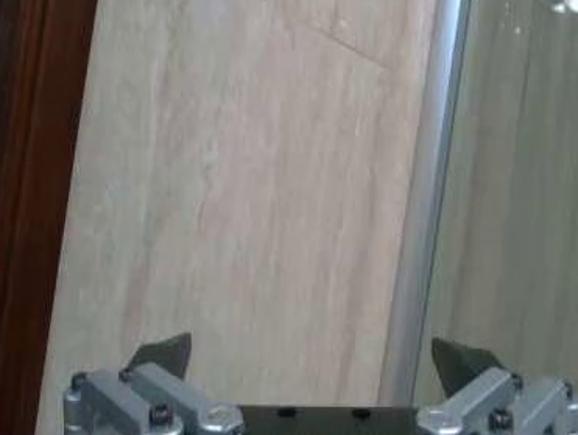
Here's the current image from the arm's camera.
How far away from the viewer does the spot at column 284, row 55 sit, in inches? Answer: approx. 24.0 in
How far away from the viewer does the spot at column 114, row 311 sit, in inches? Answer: approx. 20.4 in
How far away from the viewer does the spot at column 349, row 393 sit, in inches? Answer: approx. 28.9 in
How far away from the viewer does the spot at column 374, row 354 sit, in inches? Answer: approx. 29.9 in
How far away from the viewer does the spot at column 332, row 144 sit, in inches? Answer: approx. 26.4 in
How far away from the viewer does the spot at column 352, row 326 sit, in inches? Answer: approx. 28.6 in
